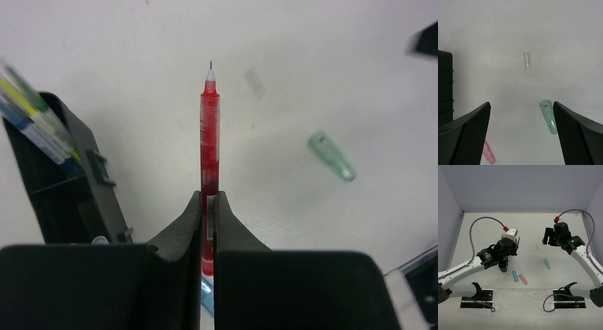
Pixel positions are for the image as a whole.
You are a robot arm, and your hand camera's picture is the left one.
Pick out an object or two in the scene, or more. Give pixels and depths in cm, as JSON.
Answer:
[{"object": "red pen", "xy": [209, 131], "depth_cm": 13.0}, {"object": "black organiser", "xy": [61, 185], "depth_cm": 24.1}]

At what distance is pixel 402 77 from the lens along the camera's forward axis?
43.7cm

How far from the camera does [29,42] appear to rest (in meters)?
0.34

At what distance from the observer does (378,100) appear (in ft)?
1.39

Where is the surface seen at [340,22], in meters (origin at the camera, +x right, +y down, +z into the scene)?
(0.191, -0.236, 0.432)

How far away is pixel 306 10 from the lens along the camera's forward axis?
0.42m

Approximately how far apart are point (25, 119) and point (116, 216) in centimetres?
12.5

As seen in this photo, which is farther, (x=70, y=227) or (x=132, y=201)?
(x=132, y=201)

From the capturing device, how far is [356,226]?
38.4cm

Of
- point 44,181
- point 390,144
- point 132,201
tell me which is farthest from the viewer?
point 390,144

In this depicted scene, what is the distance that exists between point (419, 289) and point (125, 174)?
0.44 meters

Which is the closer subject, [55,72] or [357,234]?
[55,72]

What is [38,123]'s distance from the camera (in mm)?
243

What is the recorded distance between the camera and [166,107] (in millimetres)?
362

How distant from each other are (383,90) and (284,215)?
0.27m

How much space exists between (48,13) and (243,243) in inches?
16.75

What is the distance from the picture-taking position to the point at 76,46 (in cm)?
35.2

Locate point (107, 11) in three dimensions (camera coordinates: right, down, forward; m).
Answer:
(-0.161, -0.215, 0.367)
